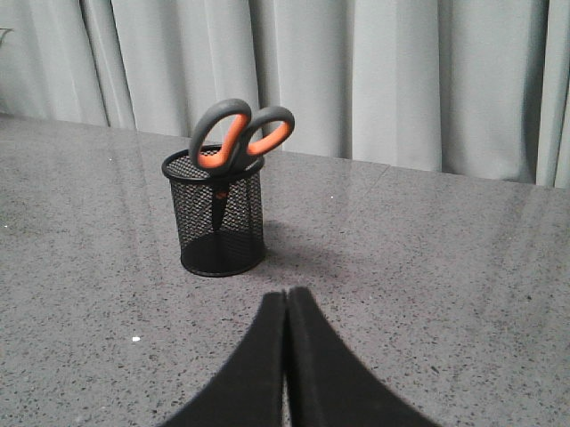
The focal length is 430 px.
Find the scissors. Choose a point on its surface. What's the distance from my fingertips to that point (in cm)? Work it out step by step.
Where the fingertips would meet: at (291, 322), depth ≈ 11.7 cm
Scissors: at (236, 155), depth ≈ 34.0 cm
Forward = object depth − fingertip depth = 34.0 − 11.7 = 22.3 cm
Right of the fingertips ≈ -4.1 cm
Down from the fingertips ≈ -7.0 cm
Distance = √(forward² + right² + down²) = √(22.3² + (-4.1)² + (-7.0)²) = 23.7 cm
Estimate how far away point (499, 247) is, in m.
0.43
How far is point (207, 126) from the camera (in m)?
0.31
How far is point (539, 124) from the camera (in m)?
0.57
